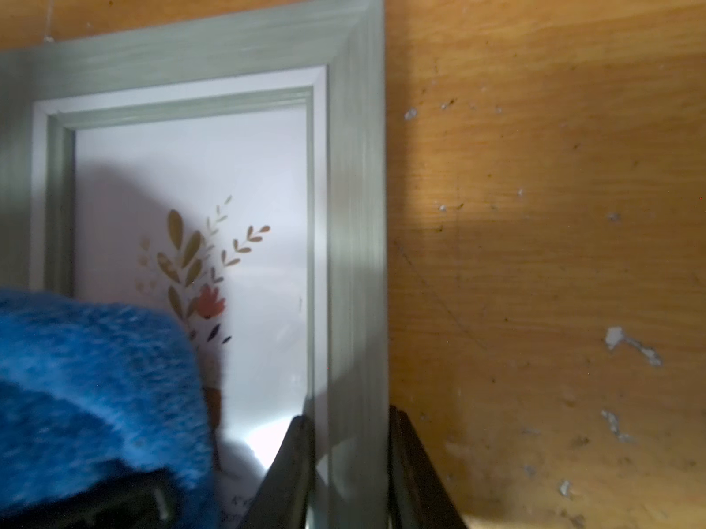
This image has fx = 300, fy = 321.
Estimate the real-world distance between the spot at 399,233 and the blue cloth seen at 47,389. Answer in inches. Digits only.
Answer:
4.0
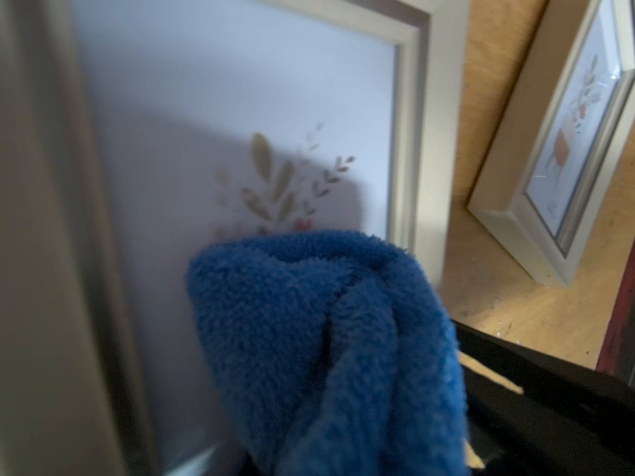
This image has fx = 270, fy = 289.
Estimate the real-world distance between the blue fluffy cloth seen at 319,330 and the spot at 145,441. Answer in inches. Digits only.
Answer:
2.6
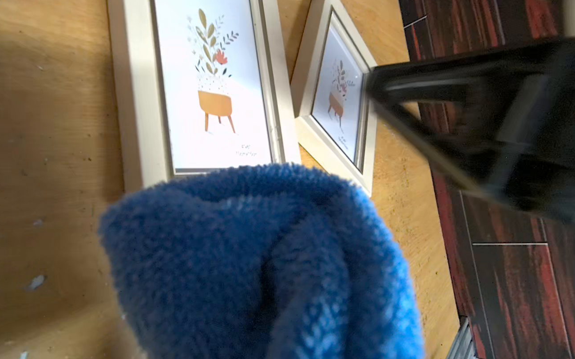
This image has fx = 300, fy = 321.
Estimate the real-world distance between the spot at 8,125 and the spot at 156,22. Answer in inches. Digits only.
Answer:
3.9
